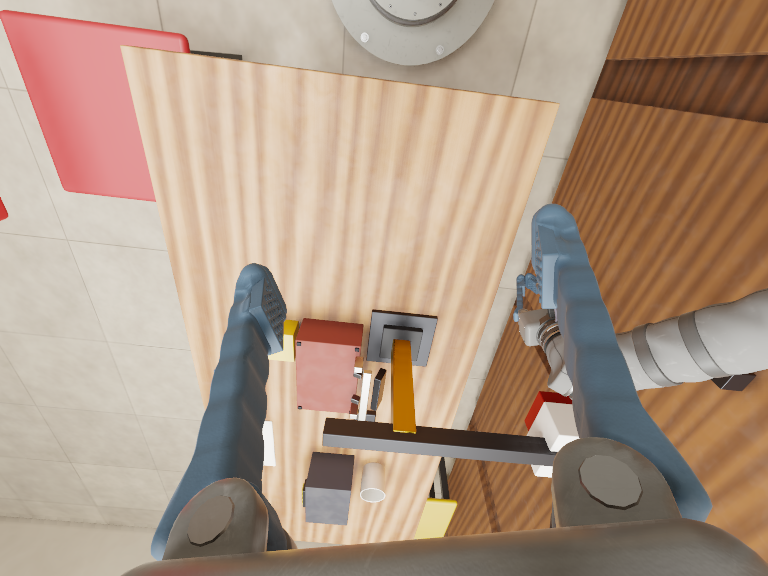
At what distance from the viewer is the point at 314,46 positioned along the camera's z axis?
1.188 m

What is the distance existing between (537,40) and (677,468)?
1.464 meters

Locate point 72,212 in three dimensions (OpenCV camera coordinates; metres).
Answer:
(-1.339, -0.324, 1.518)

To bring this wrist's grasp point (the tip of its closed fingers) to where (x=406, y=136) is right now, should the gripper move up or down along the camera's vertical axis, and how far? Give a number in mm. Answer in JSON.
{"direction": "up", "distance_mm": 247}

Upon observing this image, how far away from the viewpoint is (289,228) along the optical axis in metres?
0.699

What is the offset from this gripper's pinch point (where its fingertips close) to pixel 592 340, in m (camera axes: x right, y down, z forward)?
(0.048, 0.026, -0.083)

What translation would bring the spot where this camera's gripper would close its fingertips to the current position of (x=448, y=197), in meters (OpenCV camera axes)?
(0.113, -0.156, 0.483)

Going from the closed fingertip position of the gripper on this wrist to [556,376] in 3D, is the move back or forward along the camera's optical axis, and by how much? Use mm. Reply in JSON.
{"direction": "forward", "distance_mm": 313}

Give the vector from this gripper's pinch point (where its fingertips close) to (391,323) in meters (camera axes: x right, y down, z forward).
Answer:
(0.010, 0.093, 0.627)

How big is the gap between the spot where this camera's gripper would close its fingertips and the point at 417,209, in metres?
0.518

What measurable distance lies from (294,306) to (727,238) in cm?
88.4

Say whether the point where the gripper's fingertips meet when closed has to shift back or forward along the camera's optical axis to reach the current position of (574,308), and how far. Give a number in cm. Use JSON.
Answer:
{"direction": "back", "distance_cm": 7.1}

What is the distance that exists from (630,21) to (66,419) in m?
3.422

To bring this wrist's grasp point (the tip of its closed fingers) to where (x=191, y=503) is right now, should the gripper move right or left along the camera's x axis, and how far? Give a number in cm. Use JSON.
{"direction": "left", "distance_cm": 4.9}

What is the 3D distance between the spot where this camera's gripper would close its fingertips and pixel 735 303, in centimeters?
39.7

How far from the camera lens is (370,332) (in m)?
0.818

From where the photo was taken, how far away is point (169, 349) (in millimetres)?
1923

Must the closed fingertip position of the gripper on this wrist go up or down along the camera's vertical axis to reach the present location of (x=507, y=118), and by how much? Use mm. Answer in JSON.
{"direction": "up", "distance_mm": 269}

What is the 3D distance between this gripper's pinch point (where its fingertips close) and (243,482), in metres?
0.120

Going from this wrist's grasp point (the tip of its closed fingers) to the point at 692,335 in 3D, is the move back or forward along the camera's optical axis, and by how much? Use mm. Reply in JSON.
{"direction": "forward", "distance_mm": 197}
